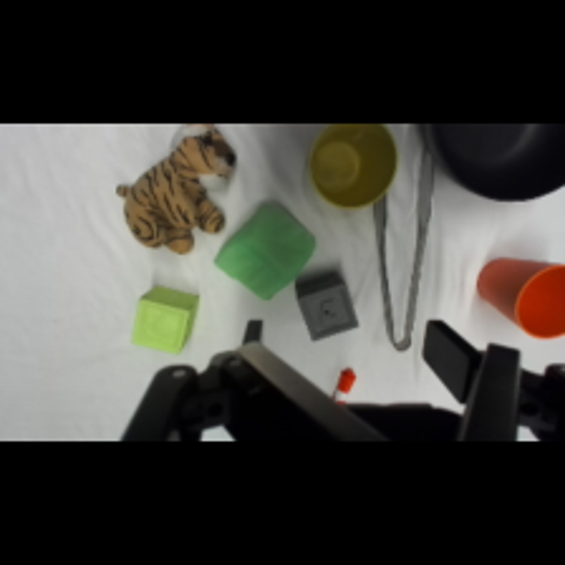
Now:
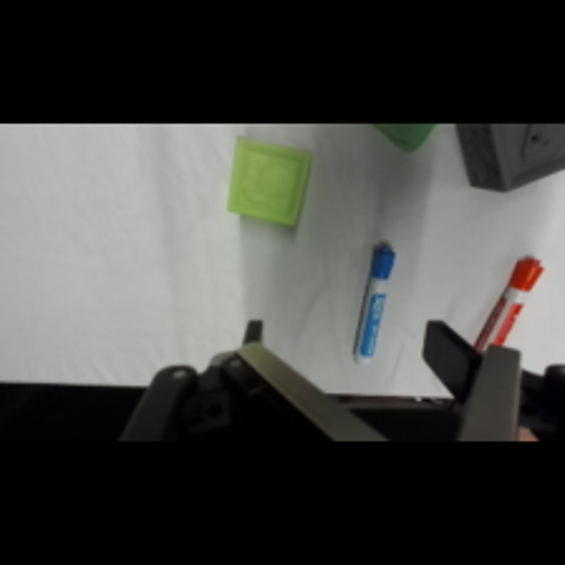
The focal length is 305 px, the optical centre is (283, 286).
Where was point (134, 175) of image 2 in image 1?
[66, 300]
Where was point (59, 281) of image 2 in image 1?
out of view
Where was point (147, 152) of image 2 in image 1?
[77, 286]
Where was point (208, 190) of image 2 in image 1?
[123, 314]
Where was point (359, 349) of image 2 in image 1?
hidden
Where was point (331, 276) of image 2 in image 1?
hidden
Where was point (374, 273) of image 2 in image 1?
hidden
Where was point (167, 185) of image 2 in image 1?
[92, 308]
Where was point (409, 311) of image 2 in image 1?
hidden
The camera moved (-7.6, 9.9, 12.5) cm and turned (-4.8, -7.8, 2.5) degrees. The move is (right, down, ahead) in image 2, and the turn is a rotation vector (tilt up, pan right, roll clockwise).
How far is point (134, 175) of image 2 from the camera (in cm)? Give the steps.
Same point in image 1: (66, 300)
Lens distortion: small
Without the rotation = (66, 300) rotated by (4.8, 7.8, -2.5) degrees = (124, 282)
Parallax in y = 282 - 175 = 107 px
Pixels from centre = 282 - 286 = -4 px
Depth = (focal length * move down - pixels from centre * move ahead) / parallax = (305 * 9.9 - (-4) * 12.5) / 107 = (3019.5 - (-50)) / 107 = 3069.5 / 107 = 28.7 cm
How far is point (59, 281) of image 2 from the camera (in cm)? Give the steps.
Same point in image 1: out of view, so can't triangulate
Depth by eye ~ 32.9 cm
